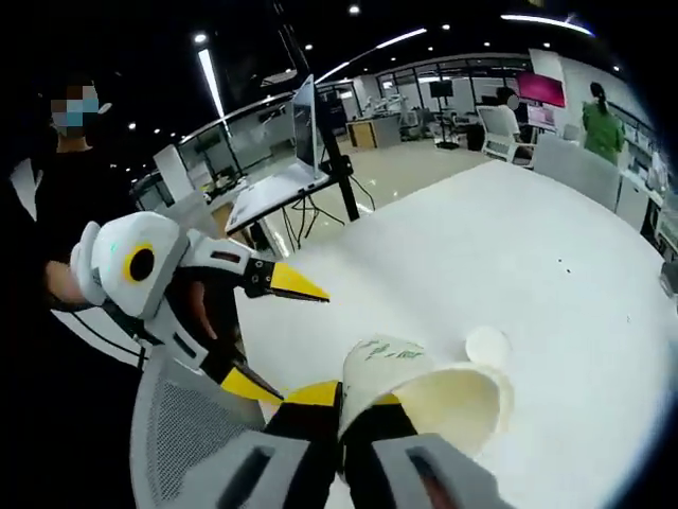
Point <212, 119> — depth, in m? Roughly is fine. It's roughly 3.83m from the lens.
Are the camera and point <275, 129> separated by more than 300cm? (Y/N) Y
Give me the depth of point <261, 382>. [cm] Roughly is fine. Somewhere near 15cm.
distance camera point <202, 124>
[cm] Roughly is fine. 381cm.
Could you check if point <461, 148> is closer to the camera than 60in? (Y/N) N
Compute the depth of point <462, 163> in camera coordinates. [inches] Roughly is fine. Depth: 100in.
